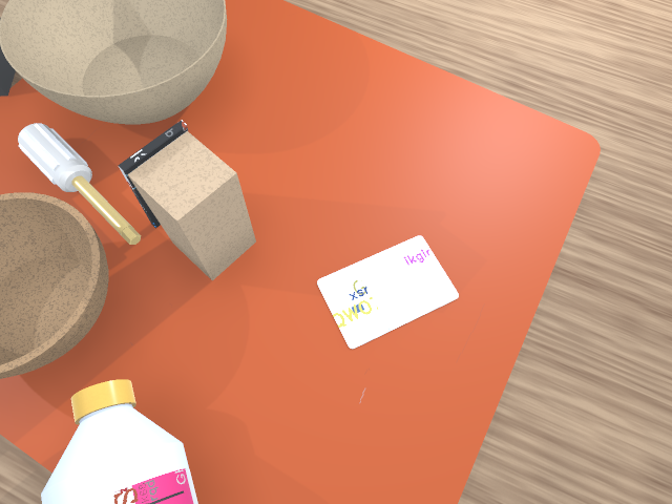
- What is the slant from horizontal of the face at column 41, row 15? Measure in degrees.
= 70
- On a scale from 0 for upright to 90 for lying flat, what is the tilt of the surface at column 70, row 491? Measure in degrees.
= 75
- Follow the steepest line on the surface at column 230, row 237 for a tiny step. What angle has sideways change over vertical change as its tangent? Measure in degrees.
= 0
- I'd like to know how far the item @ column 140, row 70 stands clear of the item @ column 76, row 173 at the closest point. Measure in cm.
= 2.1
